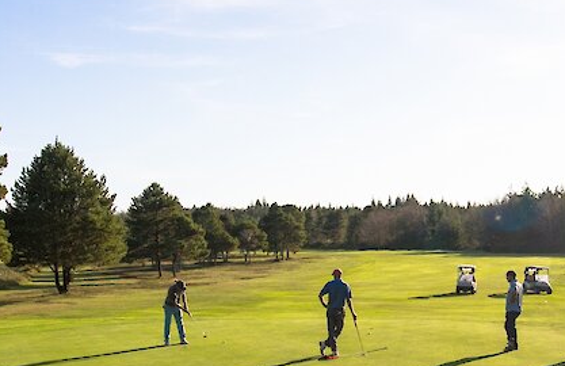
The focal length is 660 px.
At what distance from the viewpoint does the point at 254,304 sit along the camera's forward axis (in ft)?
126

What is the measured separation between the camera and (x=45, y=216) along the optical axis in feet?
181

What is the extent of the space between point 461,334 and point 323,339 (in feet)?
13.9

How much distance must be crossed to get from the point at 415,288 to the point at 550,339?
3353cm

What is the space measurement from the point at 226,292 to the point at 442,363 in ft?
114

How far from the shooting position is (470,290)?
1797 inches

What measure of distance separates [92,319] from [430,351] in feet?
58.7

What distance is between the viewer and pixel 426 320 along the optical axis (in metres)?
23.7

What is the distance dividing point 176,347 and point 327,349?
431cm

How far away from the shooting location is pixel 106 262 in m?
58.9

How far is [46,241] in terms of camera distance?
181 feet

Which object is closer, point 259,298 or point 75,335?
point 75,335

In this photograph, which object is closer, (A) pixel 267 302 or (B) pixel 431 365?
(B) pixel 431 365

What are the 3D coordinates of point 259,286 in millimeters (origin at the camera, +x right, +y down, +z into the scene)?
(-1822, 8344, 53116)

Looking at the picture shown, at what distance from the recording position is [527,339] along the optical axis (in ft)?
61.2

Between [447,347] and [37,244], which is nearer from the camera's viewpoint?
[447,347]

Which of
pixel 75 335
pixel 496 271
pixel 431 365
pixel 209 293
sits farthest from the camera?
pixel 496 271

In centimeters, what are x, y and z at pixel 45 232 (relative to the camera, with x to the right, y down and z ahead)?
(-1907, 408, 5504)

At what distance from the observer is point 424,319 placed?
81.2ft

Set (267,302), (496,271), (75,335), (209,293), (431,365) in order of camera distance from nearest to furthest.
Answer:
1. (431,365)
2. (75,335)
3. (267,302)
4. (209,293)
5. (496,271)

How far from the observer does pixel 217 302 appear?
132 feet

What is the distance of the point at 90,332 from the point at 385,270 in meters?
52.2

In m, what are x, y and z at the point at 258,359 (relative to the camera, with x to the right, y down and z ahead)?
(-0.58, 4.25, 15.77)
